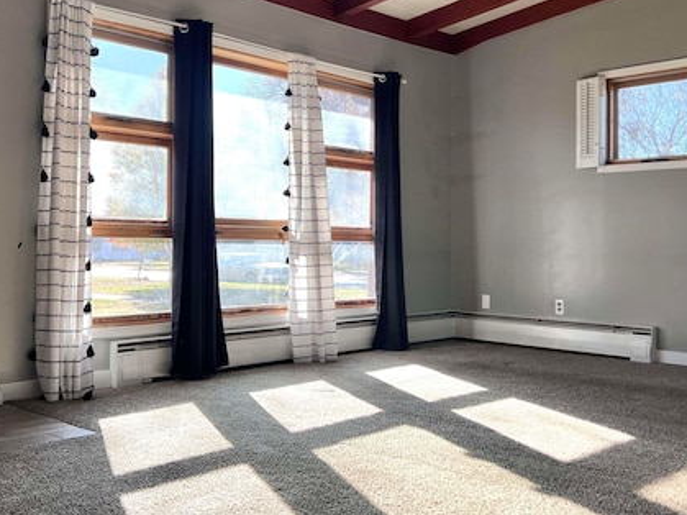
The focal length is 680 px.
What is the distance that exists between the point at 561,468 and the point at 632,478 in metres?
0.24

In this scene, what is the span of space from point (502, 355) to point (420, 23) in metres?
2.86

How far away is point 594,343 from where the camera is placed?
538cm

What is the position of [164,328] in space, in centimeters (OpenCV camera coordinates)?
(-112, 45, 431)

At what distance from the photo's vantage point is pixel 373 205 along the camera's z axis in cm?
569

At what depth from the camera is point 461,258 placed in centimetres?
631

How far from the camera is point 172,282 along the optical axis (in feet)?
14.0

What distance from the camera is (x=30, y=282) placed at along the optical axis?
12.2 ft

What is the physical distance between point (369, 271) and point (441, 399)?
204 cm

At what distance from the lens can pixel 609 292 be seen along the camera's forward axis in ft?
17.8

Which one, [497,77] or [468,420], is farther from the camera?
[497,77]

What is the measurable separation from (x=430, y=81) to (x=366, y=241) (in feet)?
5.42

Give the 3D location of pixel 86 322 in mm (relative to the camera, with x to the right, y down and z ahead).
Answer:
(-1430, 358, 3797)

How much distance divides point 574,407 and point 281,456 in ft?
5.63

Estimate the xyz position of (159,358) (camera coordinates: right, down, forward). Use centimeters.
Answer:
(-113, 62, 422)

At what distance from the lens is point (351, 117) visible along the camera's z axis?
18.2ft

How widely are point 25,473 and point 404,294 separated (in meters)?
3.58

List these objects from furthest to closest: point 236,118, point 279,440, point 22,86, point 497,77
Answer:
1. point 497,77
2. point 236,118
3. point 22,86
4. point 279,440

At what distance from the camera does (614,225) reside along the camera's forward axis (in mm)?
5380

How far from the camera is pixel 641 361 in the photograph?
5.11m

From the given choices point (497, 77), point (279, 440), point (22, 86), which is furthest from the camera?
point (497, 77)

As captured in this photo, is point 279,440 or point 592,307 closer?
point 279,440

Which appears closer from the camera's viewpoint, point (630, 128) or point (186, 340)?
point (186, 340)
